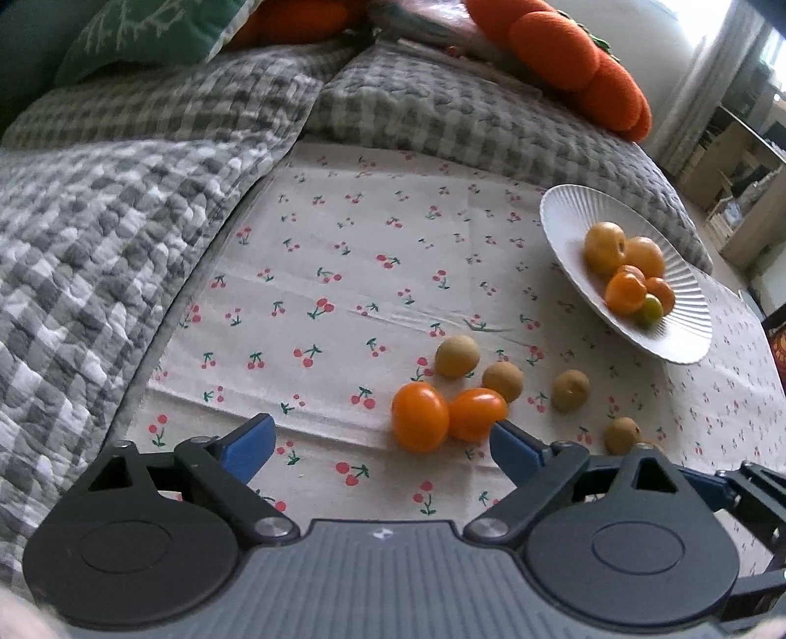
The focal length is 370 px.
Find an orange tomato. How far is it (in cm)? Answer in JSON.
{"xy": [418, 409], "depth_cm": 18.4}
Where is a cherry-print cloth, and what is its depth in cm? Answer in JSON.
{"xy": [364, 256], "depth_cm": 27.2}
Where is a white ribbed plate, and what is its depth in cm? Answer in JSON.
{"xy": [681, 338], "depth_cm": 25.0}
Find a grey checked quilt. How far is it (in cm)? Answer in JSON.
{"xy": [107, 220], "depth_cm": 17.9}
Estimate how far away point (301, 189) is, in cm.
30.2
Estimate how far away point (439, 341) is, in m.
0.241
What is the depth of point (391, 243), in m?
0.285
